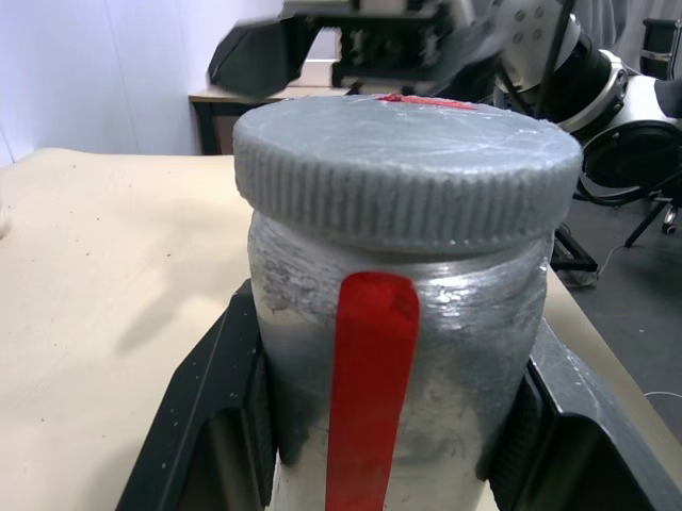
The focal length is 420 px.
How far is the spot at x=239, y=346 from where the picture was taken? 6.6 centimetres.
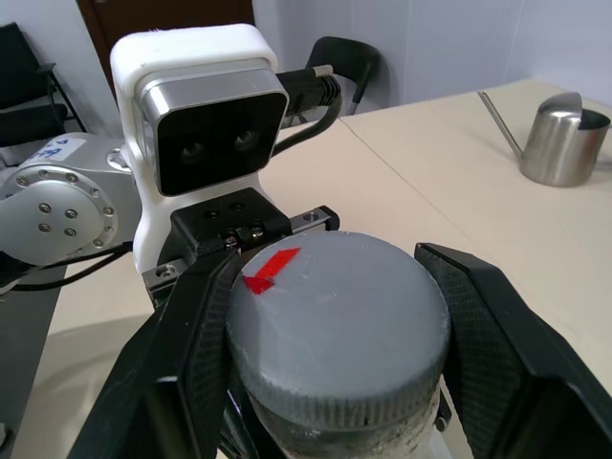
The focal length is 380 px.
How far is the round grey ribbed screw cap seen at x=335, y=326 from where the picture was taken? 7.3 centimetres.
